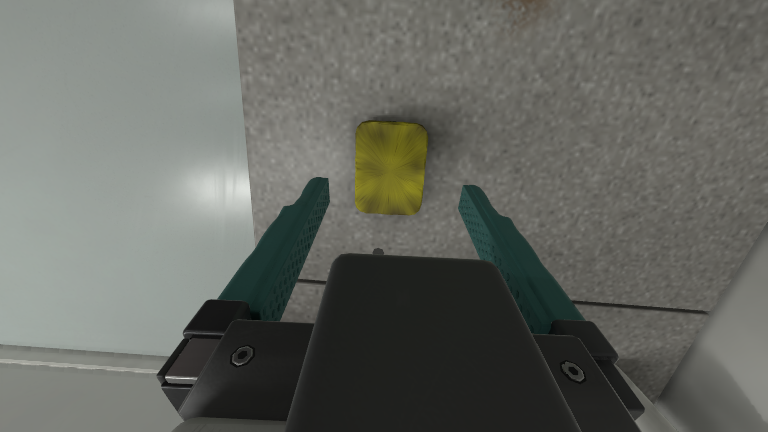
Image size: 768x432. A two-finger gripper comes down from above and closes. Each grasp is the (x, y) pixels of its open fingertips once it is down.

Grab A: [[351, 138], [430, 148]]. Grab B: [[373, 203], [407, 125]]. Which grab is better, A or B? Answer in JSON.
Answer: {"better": "A", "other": "too_narrow"}

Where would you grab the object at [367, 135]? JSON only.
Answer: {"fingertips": [[347, 164], [432, 169]]}

